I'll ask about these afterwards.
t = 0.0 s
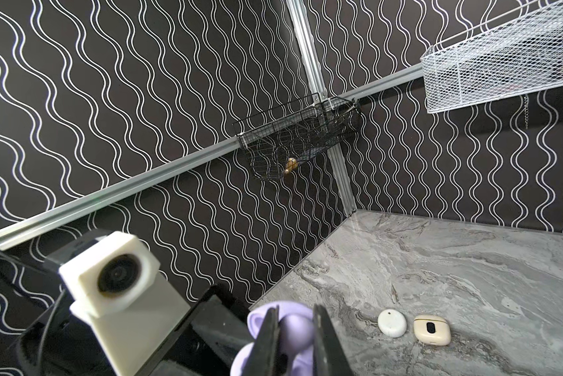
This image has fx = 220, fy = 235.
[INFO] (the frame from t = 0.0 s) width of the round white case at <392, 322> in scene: 5.0 centimetres.
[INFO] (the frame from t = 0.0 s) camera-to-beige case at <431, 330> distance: 36.8 centimetres.
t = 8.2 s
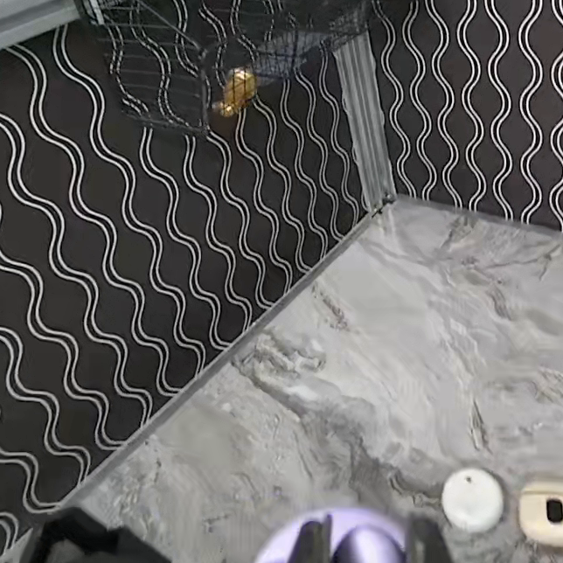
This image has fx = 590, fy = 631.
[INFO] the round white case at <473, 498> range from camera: 47.2 centimetres.
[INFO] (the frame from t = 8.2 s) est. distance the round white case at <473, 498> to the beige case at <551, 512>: 6.1 centimetres.
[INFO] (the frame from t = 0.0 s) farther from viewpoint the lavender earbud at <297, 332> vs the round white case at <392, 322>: The round white case.
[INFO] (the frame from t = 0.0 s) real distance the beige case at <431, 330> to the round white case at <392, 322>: 6.3 centimetres.
